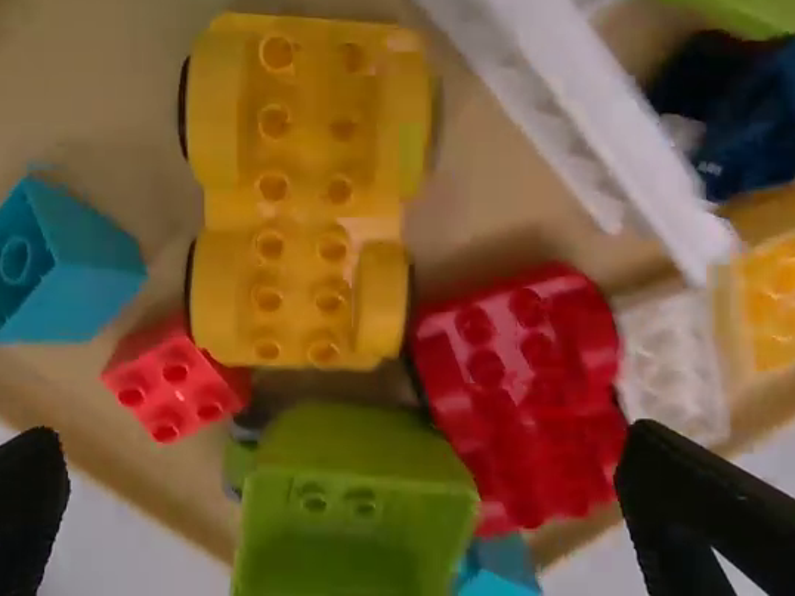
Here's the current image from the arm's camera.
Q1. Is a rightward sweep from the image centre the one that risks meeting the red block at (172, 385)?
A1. no

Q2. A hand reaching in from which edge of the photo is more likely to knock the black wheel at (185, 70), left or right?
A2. left

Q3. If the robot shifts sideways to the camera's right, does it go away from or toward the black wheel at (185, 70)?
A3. away from

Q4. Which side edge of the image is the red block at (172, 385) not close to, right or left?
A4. right

